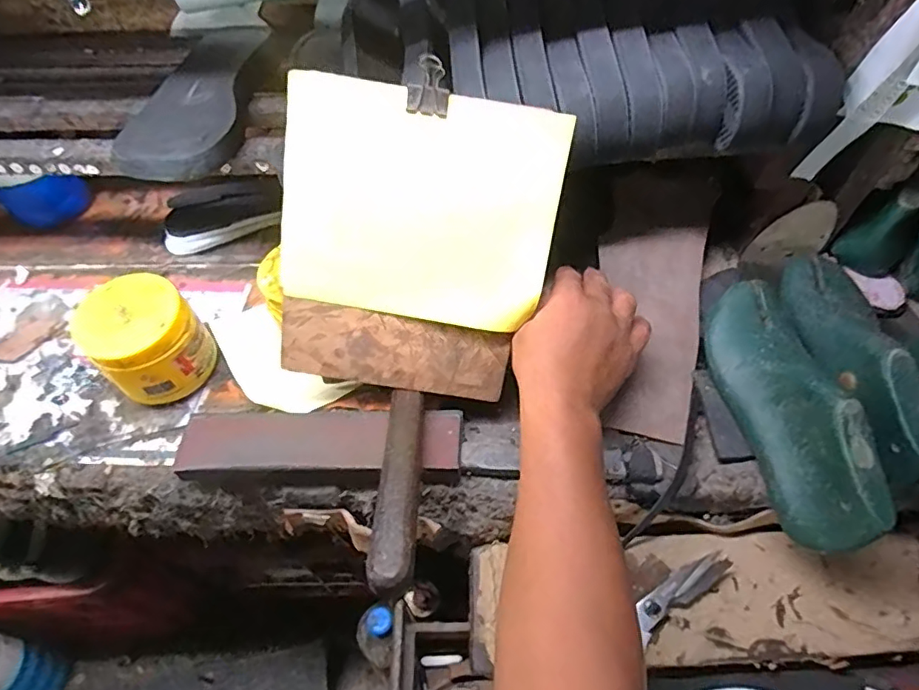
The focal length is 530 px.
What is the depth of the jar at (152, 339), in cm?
51.2
